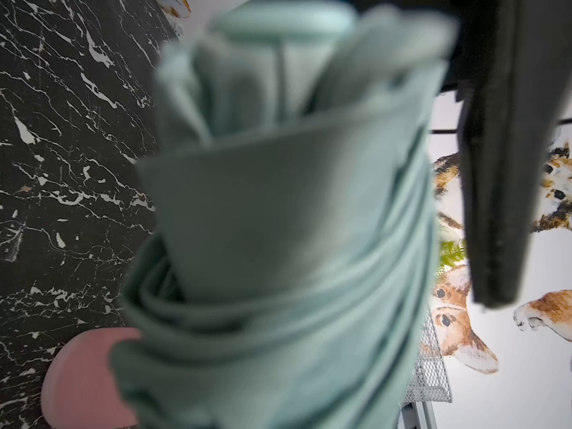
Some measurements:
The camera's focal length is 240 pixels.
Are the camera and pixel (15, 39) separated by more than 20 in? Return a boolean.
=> false
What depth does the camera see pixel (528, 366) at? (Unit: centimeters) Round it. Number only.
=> 50
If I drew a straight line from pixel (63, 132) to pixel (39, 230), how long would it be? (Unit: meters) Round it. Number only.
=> 0.10
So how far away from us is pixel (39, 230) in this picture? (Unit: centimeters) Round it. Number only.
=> 22
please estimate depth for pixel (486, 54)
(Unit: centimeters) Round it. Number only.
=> 7
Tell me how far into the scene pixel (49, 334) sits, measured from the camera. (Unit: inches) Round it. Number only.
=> 8
